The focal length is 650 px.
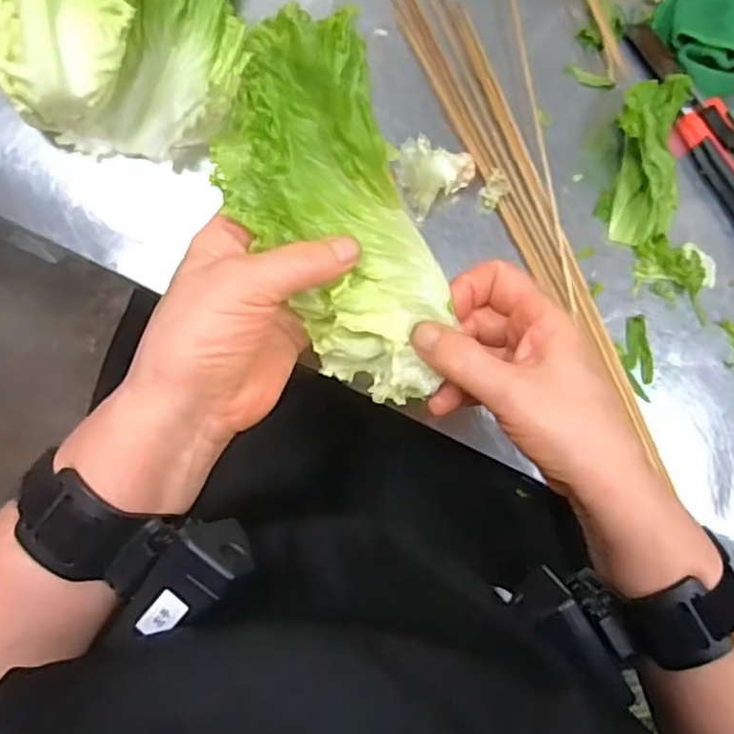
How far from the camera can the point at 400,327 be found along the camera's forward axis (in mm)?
299

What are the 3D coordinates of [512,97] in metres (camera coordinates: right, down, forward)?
(0.098, -0.182, 0.431)

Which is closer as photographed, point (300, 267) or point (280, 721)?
point (280, 721)

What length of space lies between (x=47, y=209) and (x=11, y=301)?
0.775 m

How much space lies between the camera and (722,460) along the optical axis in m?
0.412

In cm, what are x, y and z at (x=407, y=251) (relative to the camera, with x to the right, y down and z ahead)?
(1.9, -5.3, 29.4)

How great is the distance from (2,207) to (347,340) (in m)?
0.244

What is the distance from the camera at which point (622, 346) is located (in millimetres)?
413

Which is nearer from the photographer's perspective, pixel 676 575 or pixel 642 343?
pixel 676 575

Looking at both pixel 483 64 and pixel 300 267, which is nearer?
pixel 300 267

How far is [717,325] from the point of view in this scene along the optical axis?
42.4 cm

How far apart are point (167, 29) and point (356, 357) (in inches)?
10.09

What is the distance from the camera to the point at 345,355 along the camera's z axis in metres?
0.310

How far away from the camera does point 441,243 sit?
0.415 metres

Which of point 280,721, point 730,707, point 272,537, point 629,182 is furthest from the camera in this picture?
point 629,182

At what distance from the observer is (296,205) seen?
0.929 ft

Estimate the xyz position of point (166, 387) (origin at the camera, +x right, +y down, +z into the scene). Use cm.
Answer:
(-7.8, 0.8, 25.7)

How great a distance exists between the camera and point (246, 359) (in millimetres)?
269

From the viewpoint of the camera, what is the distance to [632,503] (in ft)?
0.894

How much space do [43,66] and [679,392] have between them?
0.418 meters

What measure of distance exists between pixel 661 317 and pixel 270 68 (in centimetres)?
29.2

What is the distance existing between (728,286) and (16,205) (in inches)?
18.02

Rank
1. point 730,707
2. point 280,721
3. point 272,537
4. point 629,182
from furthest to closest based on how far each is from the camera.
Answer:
point 629,182 → point 272,537 → point 730,707 → point 280,721
